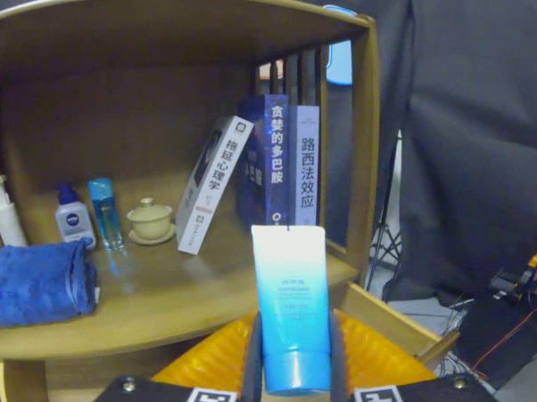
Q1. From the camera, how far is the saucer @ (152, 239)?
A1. About 44.9 centimeters from the camera.

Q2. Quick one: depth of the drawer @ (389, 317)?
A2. 32.8 centimeters.

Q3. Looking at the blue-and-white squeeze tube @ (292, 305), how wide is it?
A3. Approximately 3.4 centimeters.

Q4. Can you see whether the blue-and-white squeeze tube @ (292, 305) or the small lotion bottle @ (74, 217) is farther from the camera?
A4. The small lotion bottle is further away.

